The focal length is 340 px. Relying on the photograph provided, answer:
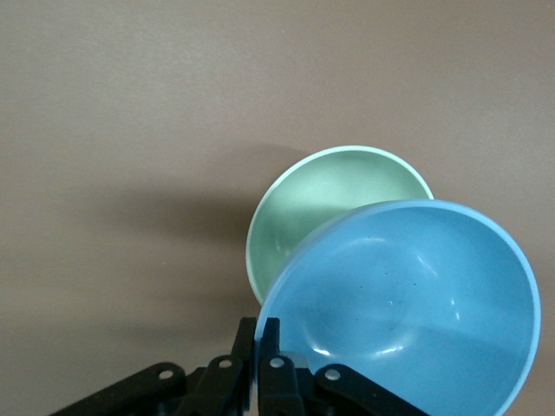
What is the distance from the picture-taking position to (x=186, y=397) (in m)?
0.093

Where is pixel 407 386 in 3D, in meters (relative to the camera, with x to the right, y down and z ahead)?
(0.067, 0.093, 0.176)

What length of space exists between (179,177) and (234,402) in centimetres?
17.2

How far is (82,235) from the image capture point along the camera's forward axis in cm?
24.0

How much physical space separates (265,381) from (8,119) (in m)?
0.234

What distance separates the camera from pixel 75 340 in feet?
0.839

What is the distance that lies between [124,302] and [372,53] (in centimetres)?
26.6

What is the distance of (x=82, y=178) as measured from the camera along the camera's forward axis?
23.2 cm

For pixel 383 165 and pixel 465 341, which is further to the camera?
pixel 383 165

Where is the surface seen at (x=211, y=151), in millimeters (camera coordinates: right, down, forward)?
(-50, -44, 244)

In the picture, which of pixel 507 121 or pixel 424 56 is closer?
pixel 424 56

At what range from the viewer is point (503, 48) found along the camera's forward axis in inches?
10.45

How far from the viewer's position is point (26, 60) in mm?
211

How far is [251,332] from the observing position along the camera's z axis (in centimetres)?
14.5

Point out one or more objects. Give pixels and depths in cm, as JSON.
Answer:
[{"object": "blue bowl", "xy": [402, 313], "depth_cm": 18.1}, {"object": "green bowl", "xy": [320, 203], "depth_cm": 24.9}]

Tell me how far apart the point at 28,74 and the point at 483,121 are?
336 millimetres

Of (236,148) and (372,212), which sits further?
(236,148)

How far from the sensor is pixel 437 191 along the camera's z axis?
0.282 meters
